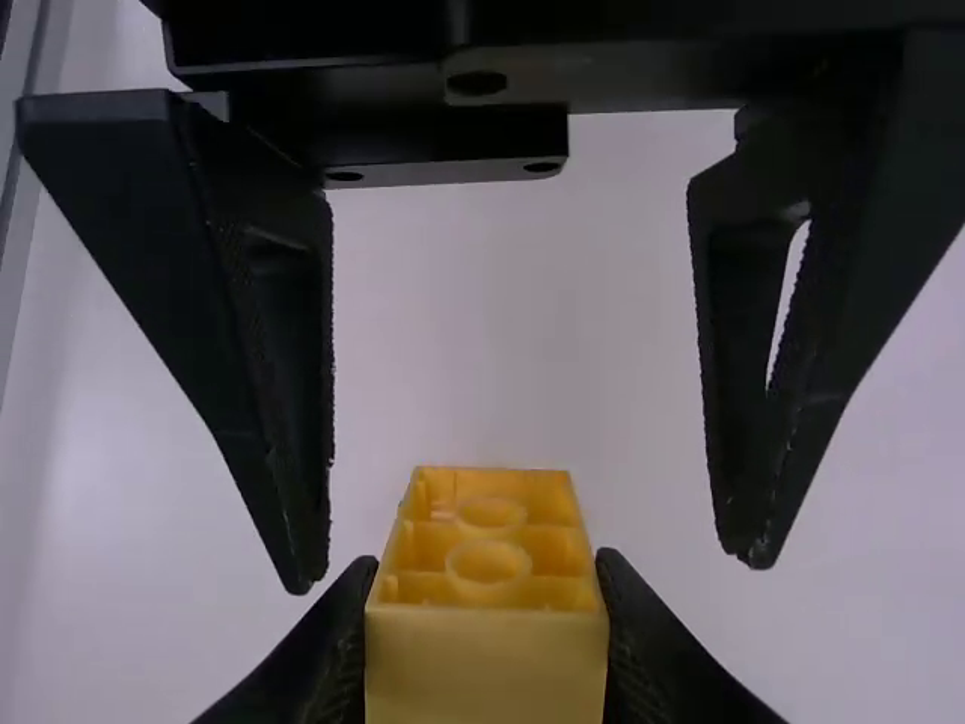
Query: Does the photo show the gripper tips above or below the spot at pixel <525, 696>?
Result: above
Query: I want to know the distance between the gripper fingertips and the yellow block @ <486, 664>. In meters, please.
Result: 0.020 m
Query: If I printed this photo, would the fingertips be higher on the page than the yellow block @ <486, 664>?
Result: yes
